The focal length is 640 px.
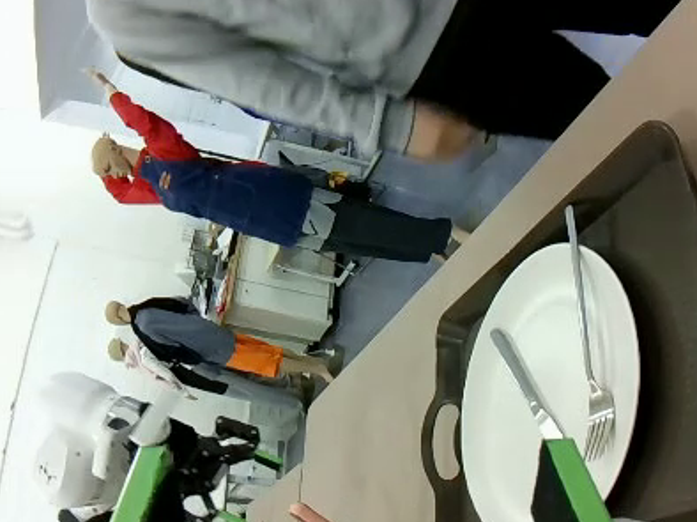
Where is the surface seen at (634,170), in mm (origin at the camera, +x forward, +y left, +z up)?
(460, -220, 71)

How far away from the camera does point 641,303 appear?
43.6 cm

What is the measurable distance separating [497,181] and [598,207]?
1.953m

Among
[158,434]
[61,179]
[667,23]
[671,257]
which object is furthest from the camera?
[61,179]

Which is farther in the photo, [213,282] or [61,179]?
[61,179]

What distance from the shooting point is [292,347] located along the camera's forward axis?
16.171 feet

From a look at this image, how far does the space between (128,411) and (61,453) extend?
112mm

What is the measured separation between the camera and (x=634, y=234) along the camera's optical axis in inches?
18.13

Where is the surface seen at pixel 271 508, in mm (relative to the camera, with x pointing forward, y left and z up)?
(2435, 314, -990)

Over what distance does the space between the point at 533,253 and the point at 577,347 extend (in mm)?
119

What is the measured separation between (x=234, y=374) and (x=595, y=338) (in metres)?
4.549

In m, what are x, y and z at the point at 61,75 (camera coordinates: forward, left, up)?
(4.374, 2.162, 1.408)

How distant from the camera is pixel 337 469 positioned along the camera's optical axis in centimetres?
107.4

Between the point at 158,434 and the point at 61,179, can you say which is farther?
the point at 61,179

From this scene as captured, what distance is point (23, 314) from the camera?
17.176 ft

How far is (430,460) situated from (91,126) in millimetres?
4730

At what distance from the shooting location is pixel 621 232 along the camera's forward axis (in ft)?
1.558

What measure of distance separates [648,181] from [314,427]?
96.2 cm

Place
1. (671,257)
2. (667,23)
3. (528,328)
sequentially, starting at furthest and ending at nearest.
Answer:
(528,328) > (667,23) > (671,257)

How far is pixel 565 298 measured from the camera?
20.28 inches

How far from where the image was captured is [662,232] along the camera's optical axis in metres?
0.428

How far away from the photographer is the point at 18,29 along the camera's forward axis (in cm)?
362.9
